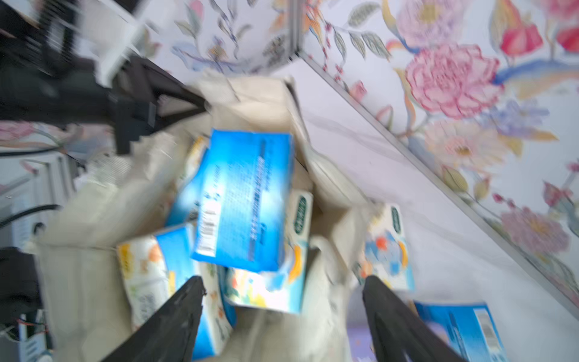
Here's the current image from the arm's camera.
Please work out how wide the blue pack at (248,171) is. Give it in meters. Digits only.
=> 0.090
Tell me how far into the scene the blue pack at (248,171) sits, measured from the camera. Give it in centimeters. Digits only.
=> 21.5
